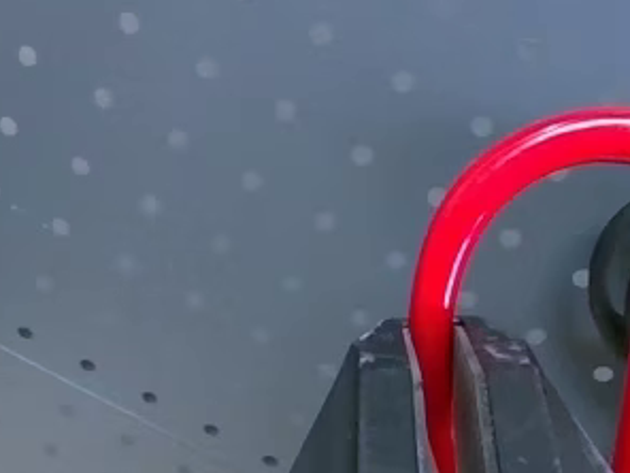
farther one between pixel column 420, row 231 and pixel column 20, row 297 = pixel column 20, row 297
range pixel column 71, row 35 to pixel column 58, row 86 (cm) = 1.6
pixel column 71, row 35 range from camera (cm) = 24.2
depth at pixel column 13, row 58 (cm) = 24.9
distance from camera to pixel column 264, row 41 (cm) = 23.0
